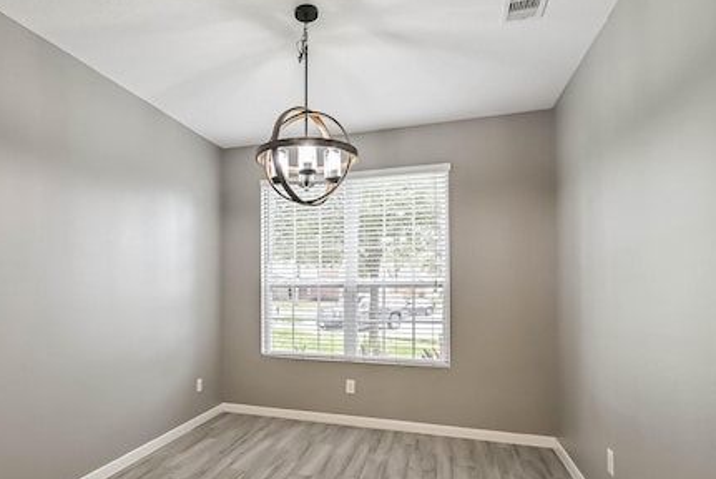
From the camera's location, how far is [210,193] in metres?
4.38

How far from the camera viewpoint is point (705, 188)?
1.75 m

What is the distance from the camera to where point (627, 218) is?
2447 mm

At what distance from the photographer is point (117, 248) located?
303cm

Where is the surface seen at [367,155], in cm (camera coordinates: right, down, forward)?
(6, -79, 434)

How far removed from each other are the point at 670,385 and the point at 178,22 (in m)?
2.98

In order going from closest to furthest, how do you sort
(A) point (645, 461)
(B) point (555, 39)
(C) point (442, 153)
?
(A) point (645, 461) → (B) point (555, 39) → (C) point (442, 153)

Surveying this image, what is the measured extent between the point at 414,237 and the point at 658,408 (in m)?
2.40

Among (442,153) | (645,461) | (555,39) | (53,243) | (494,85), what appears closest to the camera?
(645,461)

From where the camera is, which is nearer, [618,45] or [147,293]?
[618,45]

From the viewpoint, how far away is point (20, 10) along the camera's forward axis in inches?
88.8

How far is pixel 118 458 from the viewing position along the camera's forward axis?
2847 millimetres

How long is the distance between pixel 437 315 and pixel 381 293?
1.80ft

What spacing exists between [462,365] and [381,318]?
82 cm

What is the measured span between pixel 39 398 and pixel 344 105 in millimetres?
3060

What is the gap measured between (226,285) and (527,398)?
305cm

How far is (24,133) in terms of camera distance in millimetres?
2352

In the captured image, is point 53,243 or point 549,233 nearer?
point 53,243

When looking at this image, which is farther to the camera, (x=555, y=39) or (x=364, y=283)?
(x=364, y=283)

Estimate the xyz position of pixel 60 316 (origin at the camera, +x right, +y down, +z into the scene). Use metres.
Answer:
(-1.89, 0.49, 2.47)

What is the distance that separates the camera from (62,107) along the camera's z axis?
8.64 ft

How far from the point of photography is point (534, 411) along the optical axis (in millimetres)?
3786

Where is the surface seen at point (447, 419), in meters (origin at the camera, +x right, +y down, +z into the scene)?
(0.78, 1.64, 3.91)
